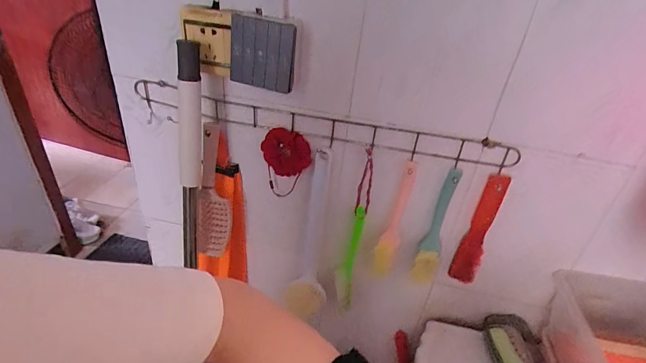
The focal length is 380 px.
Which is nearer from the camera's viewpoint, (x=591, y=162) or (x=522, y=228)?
(x=591, y=162)

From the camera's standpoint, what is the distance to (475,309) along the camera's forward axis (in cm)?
69.9

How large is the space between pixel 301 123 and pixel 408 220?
9.18 inches

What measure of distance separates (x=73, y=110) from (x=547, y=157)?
119.3cm

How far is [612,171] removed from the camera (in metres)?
0.522

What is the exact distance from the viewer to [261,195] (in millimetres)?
650

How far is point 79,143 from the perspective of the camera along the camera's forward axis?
6.428ft

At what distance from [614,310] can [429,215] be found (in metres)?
0.318

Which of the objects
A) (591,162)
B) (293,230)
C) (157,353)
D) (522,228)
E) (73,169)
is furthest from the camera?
(73,169)

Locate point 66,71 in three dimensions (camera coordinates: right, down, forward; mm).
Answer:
(-676, -289, 1003)

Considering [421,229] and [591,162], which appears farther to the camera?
[421,229]

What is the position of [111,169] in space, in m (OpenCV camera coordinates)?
(-1.096, -0.064, 1.970)

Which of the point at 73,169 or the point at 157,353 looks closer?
the point at 157,353

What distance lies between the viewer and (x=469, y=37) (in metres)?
0.460

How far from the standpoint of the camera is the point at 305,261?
28.55 inches

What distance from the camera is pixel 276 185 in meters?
0.627

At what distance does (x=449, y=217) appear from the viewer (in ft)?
1.982

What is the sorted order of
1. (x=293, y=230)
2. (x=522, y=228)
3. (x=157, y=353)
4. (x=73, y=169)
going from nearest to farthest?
(x=157, y=353)
(x=522, y=228)
(x=293, y=230)
(x=73, y=169)

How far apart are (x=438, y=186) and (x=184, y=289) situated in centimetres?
42.9

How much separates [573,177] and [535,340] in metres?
0.325

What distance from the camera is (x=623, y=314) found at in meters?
0.587

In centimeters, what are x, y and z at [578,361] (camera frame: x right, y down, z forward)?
(36.4, 25.6, 54.3)

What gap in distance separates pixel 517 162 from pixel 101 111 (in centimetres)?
104.8
